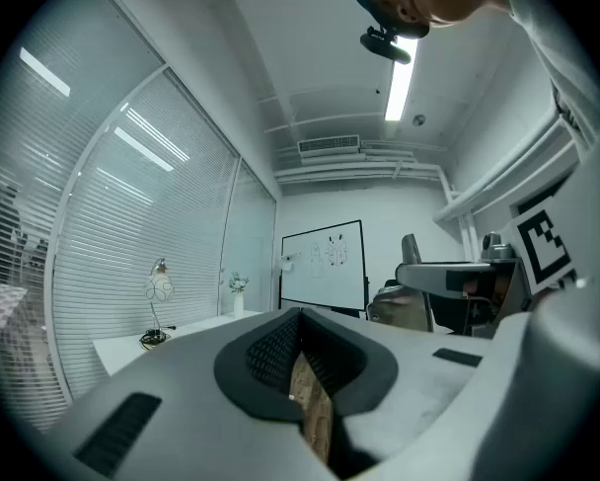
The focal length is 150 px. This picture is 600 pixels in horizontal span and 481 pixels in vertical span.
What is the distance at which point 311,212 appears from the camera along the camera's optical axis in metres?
2.404

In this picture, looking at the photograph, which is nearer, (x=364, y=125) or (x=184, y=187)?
(x=184, y=187)

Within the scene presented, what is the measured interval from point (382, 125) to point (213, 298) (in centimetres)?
309.8

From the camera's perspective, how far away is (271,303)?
6.713ft

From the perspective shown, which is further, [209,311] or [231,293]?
[231,293]

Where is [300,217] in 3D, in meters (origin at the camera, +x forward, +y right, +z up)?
(2.416, 0.008, 0.374)

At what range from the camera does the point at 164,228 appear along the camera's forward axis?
0.680 meters

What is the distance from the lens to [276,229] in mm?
2276

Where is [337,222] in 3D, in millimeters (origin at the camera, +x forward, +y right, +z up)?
(2279, 596, 278)

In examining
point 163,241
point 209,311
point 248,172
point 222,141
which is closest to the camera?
point 163,241

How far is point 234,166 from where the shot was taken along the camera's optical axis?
129.8 centimetres

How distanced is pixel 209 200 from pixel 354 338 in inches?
49.62

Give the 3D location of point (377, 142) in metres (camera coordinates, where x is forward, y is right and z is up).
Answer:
(1.856, 1.182, 1.484)

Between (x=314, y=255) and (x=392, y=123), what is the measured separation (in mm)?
2196

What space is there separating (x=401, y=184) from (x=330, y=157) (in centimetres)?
137.6

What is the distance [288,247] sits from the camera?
6.656ft

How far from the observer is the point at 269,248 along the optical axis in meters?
2.055

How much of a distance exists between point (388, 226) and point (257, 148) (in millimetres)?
2191

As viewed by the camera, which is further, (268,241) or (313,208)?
(313,208)

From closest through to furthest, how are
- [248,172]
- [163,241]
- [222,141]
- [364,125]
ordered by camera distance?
1. [163,241]
2. [222,141]
3. [248,172]
4. [364,125]

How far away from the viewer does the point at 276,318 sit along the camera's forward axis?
90mm

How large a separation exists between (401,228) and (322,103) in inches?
86.19

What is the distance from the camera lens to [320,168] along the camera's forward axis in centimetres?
205.4
